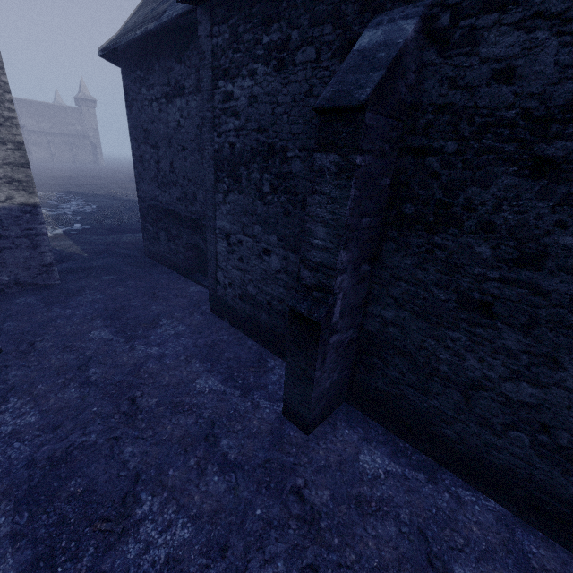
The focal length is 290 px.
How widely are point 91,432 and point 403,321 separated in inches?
205

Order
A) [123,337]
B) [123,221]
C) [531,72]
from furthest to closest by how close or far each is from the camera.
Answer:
[123,221] → [123,337] → [531,72]

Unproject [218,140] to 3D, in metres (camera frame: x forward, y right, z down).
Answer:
(6.25, -1.47, -3.19)

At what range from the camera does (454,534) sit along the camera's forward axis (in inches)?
143

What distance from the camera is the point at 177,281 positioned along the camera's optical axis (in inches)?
404

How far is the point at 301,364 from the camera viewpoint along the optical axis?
441 cm

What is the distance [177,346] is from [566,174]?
23.3 feet

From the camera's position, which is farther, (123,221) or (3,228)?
(123,221)

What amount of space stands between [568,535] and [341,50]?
689 cm

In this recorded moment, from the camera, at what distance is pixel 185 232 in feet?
31.8

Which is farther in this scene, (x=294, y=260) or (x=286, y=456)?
(x=294, y=260)

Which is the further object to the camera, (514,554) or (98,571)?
(514,554)

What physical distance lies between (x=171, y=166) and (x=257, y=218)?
5.01 m

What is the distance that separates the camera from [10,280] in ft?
28.0

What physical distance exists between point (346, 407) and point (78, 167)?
7808 cm

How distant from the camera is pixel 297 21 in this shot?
4316 mm

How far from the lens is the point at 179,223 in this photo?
9.80 meters

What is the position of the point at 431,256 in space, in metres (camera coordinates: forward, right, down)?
(3.82, 1.93, -0.40)

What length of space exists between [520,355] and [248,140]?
5579 millimetres

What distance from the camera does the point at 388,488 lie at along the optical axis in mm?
4102

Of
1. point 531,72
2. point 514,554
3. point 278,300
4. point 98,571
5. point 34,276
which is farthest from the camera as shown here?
point 34,276

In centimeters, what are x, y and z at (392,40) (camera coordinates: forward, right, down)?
(316, 117, -271)

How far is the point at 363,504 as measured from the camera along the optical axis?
388 centimetres
